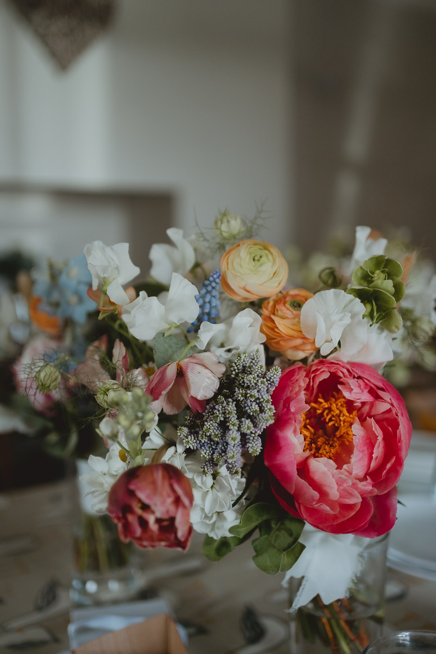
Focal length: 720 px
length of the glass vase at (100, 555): 13 centimeters
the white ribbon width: 5 centimeters
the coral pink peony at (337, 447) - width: 11 centimeters
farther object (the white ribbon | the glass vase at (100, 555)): the glass vase
